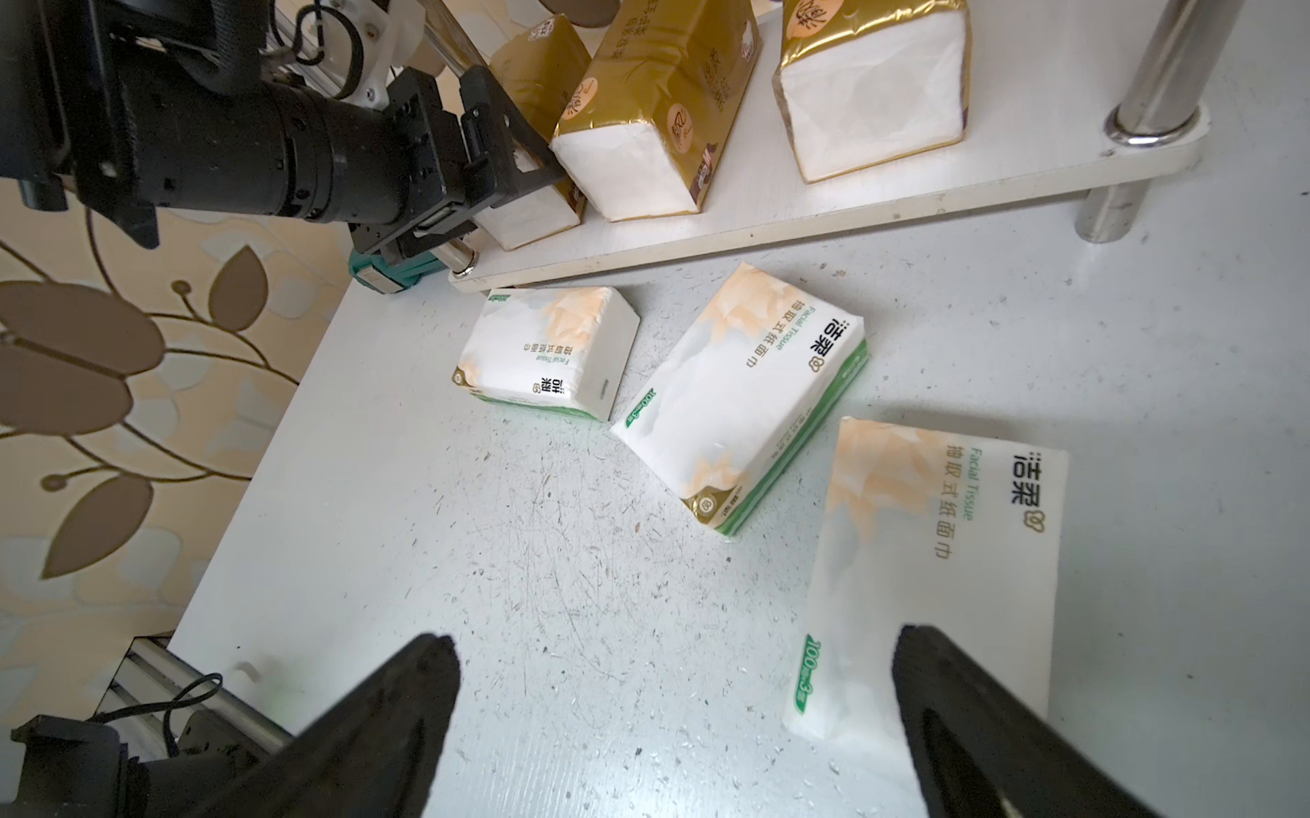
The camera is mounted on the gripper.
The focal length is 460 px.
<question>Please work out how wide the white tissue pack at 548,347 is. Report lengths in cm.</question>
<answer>~9cm</answer>
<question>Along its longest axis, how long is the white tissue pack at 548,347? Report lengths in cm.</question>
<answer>~14cm</answer>
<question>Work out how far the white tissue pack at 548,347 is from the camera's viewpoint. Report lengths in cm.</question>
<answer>~34cm</answer>
